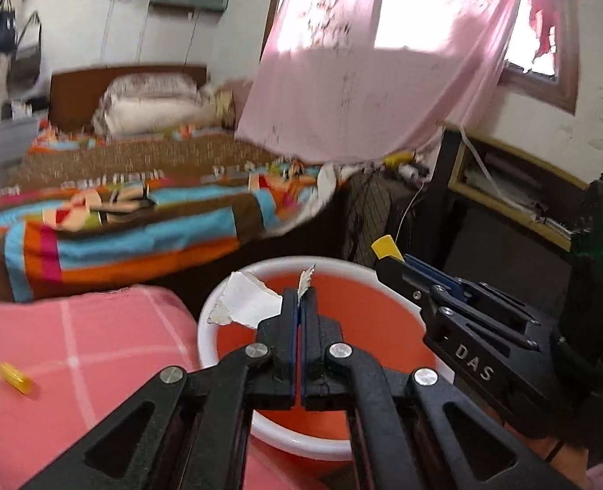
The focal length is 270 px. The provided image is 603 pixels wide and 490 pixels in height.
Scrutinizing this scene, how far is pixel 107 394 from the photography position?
13.4cm

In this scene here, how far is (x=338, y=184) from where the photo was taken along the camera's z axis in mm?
765

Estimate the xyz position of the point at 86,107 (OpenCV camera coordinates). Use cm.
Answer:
(-166.0, -102.6, 140.4)

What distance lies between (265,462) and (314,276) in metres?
0.26

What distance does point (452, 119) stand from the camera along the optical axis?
0.76 m

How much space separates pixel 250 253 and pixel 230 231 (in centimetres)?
7.5

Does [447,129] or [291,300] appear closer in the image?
[291,300]

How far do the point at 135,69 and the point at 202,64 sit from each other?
0.65 metres

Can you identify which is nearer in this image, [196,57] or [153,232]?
[153,232]

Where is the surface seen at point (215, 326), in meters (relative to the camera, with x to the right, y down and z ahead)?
(-0.084, 0.081, 0.252)

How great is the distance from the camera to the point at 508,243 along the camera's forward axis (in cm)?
73.5

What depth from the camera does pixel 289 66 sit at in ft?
4.24

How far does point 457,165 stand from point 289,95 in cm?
110.6

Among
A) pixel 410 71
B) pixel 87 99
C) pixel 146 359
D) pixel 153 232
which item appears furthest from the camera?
pixel 87 99

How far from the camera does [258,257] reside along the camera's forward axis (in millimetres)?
647

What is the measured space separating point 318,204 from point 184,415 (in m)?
0.69

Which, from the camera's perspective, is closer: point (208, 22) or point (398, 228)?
point (398, 228)

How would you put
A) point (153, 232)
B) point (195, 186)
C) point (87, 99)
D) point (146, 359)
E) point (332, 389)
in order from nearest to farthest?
point (332, 389) < point (146, 359) < point (153, 232) < point (195, 186) < point (87, 99)

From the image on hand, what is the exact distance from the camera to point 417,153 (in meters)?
0.90

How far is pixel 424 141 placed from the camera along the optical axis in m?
0.89

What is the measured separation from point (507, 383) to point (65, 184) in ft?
3.66

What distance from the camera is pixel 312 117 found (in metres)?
1.26

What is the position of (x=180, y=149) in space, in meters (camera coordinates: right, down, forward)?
(-0.599, -0.469, 1.195)
